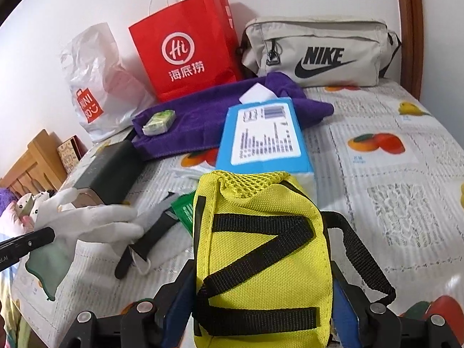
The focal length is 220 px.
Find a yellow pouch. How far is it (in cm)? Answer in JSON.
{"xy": [263, 303], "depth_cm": 9.4}
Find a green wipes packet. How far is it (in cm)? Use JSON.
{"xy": [182, 206], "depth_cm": 23.2}
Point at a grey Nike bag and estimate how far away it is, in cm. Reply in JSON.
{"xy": [319, 51], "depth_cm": 37.0}
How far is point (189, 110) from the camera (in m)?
0.455
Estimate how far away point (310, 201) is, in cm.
11.1
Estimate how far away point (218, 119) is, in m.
0.388
